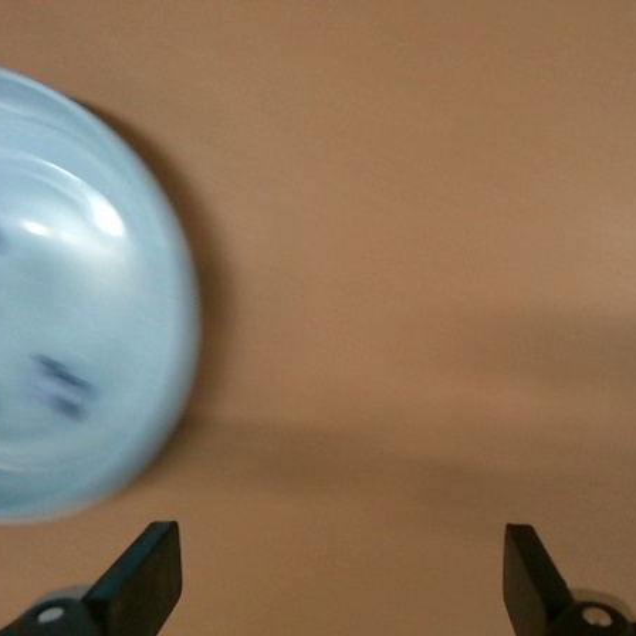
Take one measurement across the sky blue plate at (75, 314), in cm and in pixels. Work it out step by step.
Physical span ≈ 18.3 cm
Opposite edges: (58, 94), (58, 514)
Apparent span = 514 - 94 = 420 px
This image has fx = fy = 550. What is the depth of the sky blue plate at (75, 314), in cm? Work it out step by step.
Distance = focal length × physical span / apparent span = 550 × 18.3 / 420 = 24.0 cm
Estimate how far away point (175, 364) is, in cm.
25.2
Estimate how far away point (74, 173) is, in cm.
24.8
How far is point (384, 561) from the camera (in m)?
0.27
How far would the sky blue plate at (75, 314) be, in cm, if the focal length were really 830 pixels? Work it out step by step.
Distance = focal length × physical span / apparent span = 830 × 18.3 / 420 = 36.2 cm
